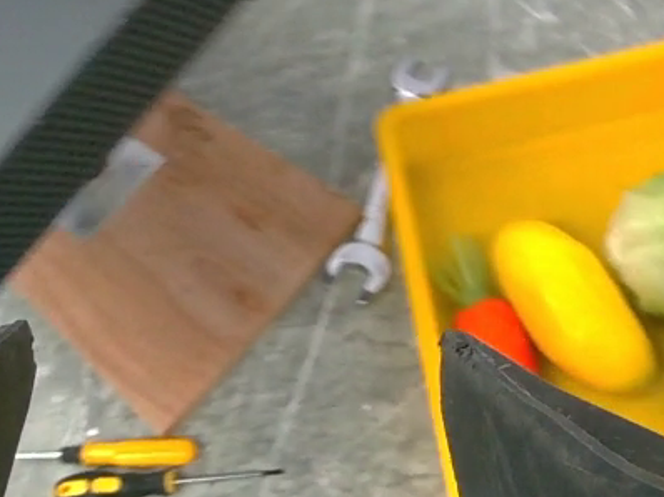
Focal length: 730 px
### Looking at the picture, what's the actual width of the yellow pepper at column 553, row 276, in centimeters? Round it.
~6 centimeters.

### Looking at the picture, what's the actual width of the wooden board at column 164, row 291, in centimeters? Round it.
~22 centimeters.

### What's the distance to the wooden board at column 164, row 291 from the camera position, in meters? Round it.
~0.56 meters.

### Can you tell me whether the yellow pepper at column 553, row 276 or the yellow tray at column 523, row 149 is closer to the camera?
The yellow pepper.

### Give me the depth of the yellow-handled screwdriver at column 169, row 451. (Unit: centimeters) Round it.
~49 centimeters.

